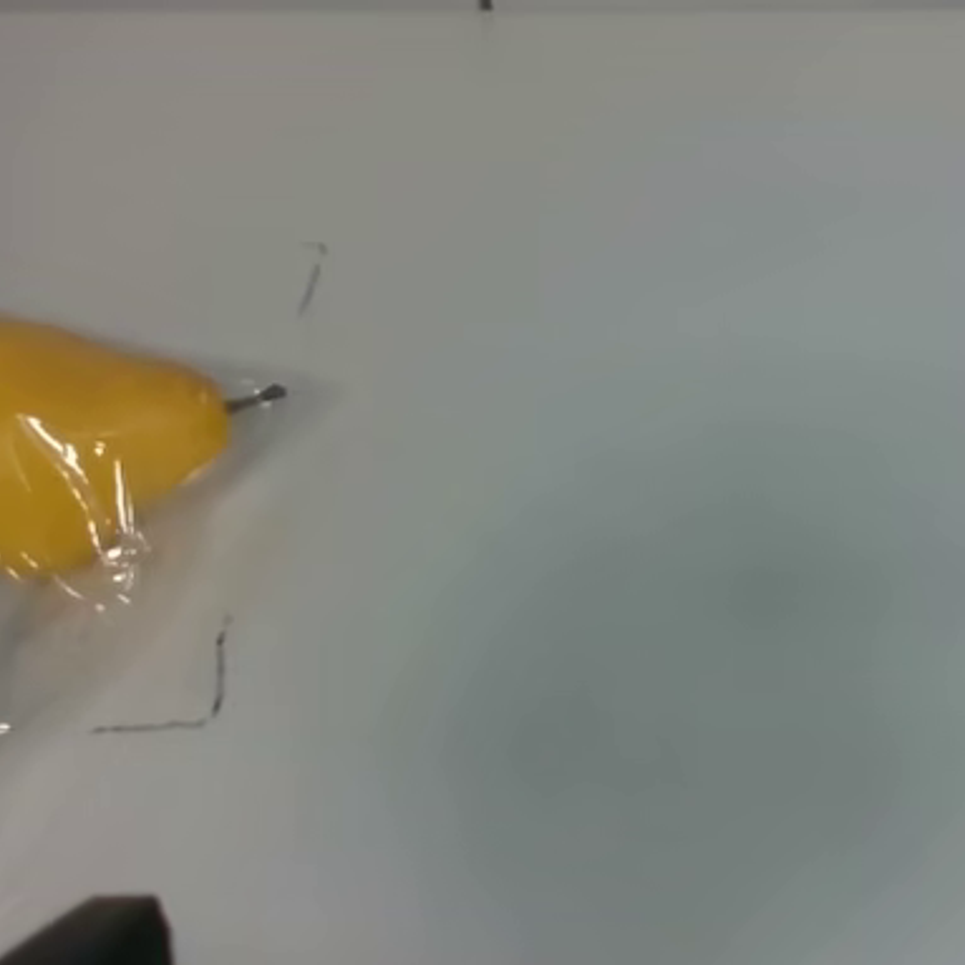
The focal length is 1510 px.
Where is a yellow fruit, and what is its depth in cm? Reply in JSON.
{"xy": [36, 434], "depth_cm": 43.8}
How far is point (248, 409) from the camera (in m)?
0.518
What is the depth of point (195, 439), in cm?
46.2
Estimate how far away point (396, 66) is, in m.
0.637
